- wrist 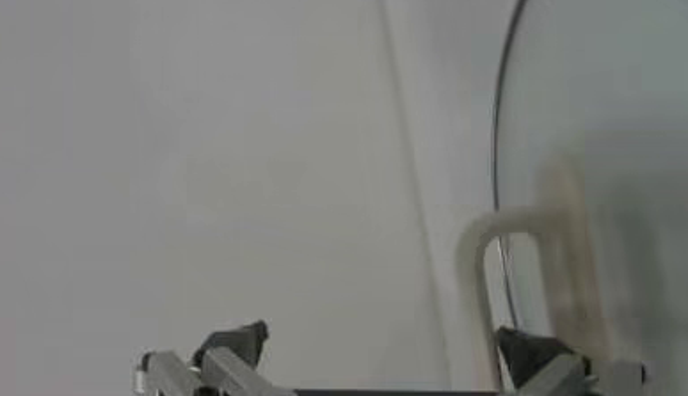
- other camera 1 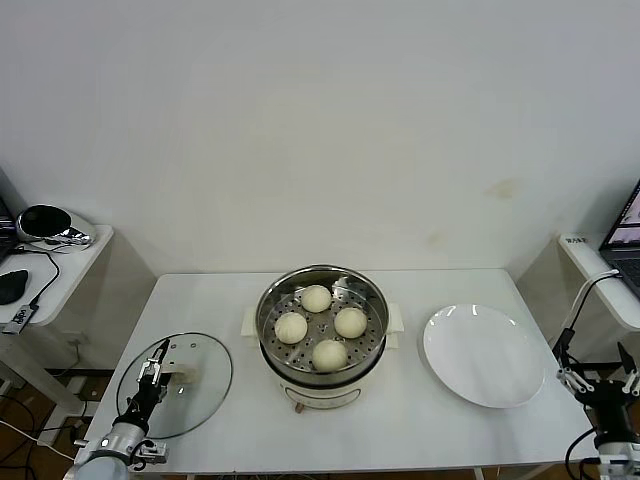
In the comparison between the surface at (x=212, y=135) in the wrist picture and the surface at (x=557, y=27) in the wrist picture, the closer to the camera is the surface at (x=557, y=27) in the wrist picture.
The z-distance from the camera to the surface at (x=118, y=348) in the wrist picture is 578 mm.
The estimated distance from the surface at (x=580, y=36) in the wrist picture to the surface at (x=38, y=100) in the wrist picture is 516 mm.
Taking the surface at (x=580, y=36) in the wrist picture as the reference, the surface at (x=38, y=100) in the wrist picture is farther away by 330 mm.
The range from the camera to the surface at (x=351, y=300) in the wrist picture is 591 mm.
